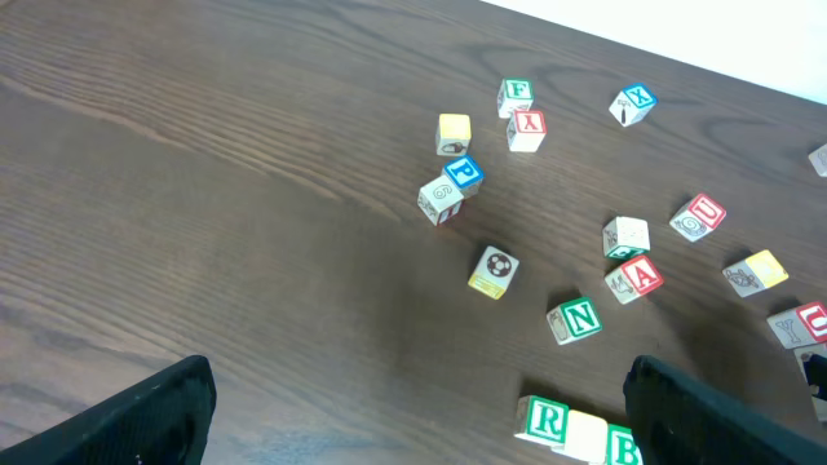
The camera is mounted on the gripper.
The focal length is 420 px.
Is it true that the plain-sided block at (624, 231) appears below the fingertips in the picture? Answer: no
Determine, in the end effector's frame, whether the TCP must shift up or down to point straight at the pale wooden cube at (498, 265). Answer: down
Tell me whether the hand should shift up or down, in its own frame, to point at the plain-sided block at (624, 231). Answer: down
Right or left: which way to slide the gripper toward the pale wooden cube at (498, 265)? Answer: right
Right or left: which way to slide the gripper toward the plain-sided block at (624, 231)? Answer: right
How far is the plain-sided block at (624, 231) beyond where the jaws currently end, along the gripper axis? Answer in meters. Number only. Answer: 0.274
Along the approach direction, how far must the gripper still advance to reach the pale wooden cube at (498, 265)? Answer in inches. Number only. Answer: 9.3
